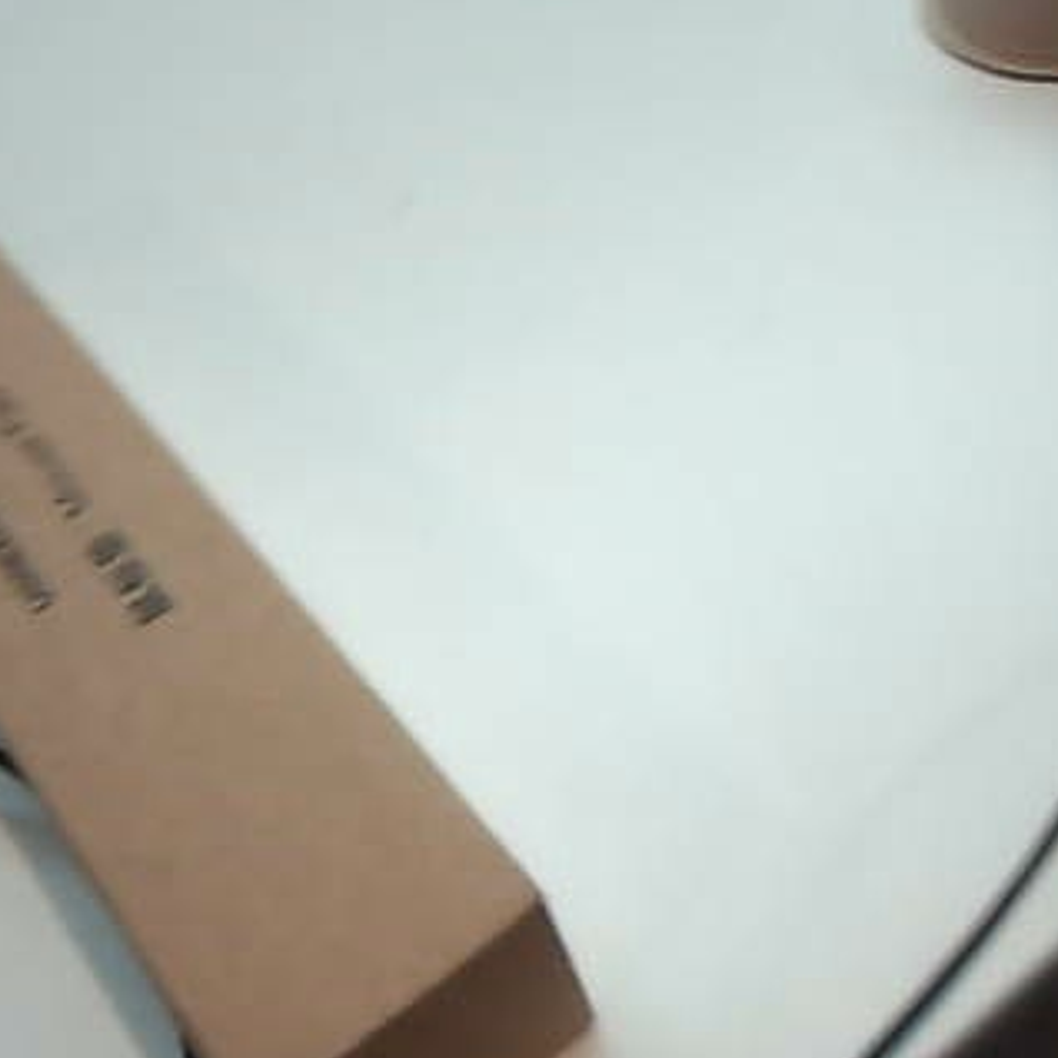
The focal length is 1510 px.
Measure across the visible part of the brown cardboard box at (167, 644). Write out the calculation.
Physical size: about 6.3 cm
Endpoints: (10, 744), (274, 577)
Size in the image = sqrt((274 - 10)^2 + (744 - 577)^2) = 312 px
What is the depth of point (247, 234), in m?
0.48
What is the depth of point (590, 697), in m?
0.37
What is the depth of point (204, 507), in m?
0.34
